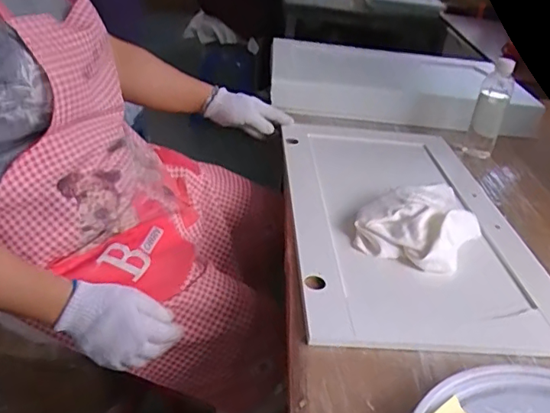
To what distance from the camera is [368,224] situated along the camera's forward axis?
71.9 cm

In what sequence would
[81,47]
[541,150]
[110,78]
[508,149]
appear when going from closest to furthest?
[81,47], [110,78], [508,149], [541,150]

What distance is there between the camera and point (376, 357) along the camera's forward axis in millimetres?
551

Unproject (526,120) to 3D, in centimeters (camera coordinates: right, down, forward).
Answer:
(51.1, -17.4, 106.6)

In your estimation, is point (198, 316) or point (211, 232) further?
point (211, 232)

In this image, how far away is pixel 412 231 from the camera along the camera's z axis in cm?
69.9

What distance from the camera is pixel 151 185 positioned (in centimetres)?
78.8

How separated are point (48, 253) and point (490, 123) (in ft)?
2.65

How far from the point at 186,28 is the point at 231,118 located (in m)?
1.86

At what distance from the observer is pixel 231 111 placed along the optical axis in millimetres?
997

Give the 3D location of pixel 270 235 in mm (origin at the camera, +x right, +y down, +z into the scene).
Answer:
(-8, 51, 942)

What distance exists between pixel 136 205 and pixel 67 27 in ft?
0.80

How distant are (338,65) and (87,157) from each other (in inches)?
28.62

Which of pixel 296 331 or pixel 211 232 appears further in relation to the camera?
pixel 211 232

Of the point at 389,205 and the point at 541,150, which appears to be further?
the point at 541,150

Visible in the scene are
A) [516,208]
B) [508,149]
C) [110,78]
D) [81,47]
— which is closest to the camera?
[81,47]

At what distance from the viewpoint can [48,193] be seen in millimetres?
661

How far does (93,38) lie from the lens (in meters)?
0.68

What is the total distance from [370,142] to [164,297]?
0.53 metres

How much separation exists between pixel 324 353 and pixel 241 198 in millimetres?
462

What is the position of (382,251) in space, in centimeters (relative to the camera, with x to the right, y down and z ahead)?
(14.2, 5.9, 69.6)

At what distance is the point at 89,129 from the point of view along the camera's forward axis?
70.6 cm

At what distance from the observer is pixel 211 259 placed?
897mm
